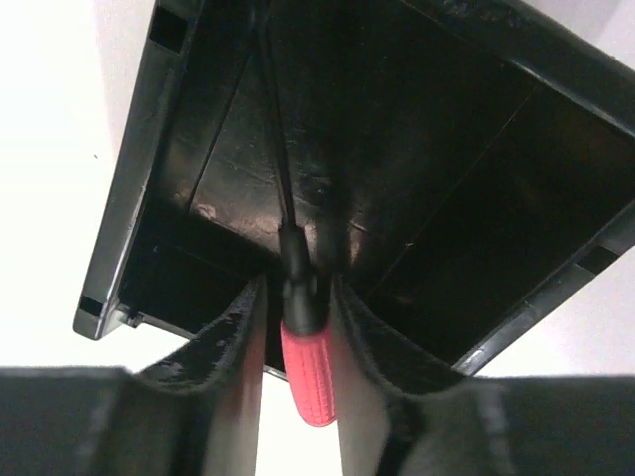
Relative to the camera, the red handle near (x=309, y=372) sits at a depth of 6.2 in.
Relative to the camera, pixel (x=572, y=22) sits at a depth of 5.8 in.
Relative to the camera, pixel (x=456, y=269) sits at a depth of 6.2 in.
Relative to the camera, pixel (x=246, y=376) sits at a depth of 3.4 in.
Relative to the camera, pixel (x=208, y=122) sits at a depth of 6.7 in.
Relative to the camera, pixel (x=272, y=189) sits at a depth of 7.4 in.
